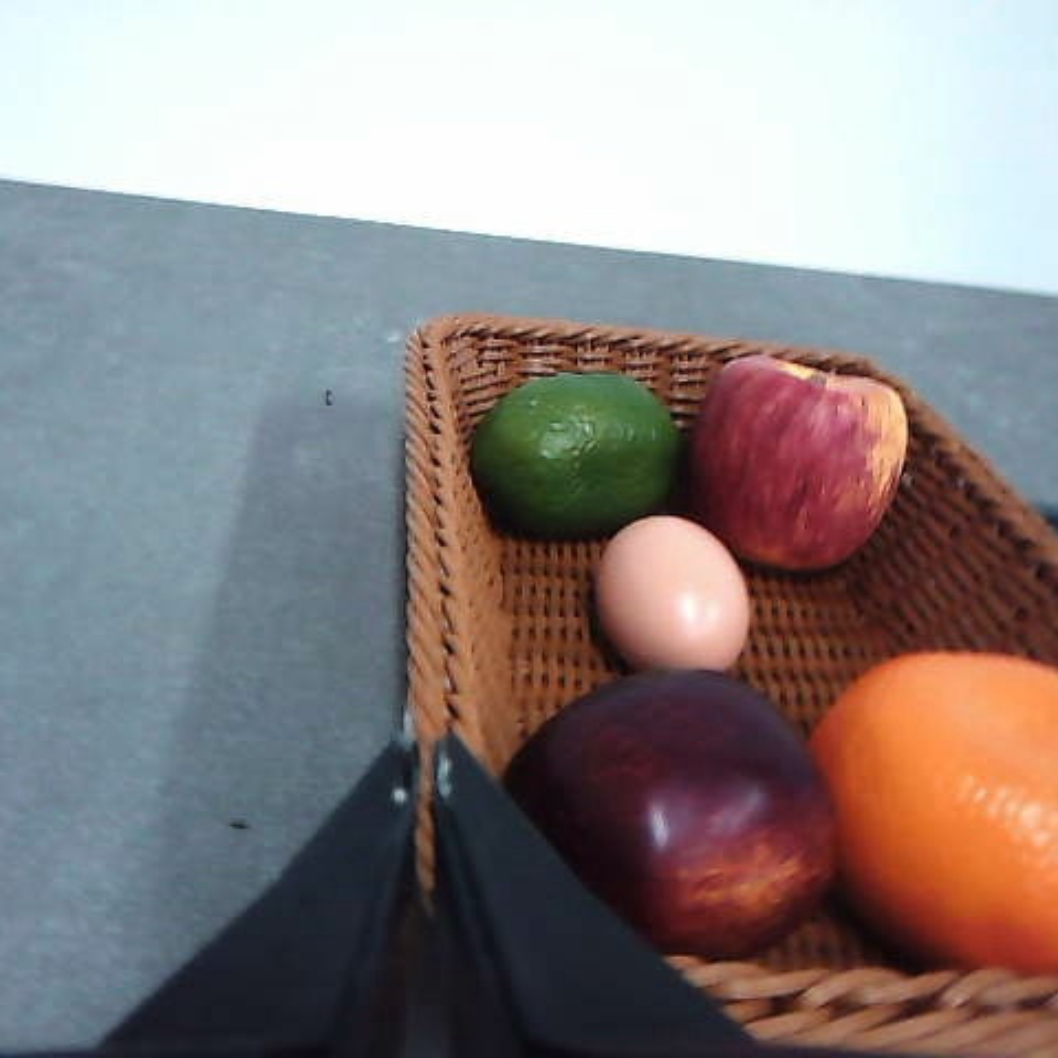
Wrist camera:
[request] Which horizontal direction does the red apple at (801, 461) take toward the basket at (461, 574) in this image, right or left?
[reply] left
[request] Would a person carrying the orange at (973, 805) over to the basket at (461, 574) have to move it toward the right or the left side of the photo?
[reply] left
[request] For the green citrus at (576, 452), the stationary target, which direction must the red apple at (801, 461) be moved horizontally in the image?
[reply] left
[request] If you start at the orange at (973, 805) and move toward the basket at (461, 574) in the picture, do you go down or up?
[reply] up
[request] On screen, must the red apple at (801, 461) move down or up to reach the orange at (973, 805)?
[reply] down
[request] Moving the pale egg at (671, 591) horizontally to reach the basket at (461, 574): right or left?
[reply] left
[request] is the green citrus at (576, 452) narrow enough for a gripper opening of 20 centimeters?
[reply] yes
